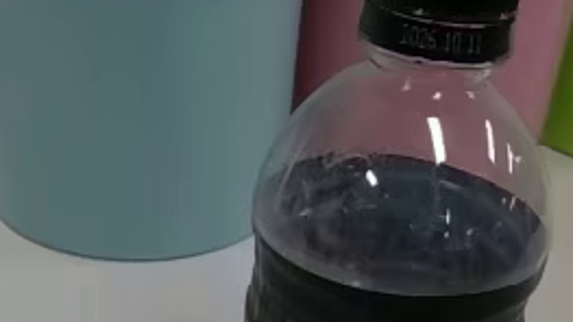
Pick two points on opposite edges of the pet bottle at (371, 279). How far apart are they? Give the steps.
Physical size ~ 6.3 cm
Opposite edges: (254, 270), (532, 293)
Size in the image = sqrt((532 - 254)**2 + (293 - 270)**2) = 279 px
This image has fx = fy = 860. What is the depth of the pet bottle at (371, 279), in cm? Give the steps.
Depth = focal length * physical size / size in the image = 860 * 6.3 / 279 = 19.4 cm
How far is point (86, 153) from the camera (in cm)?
37.3
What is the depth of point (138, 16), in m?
0.343
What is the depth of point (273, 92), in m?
0.397
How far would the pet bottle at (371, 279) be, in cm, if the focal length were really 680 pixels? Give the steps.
Depth = focal length * physical size / size in the image = 680 * 6.3 / 279 = 15.4 cm
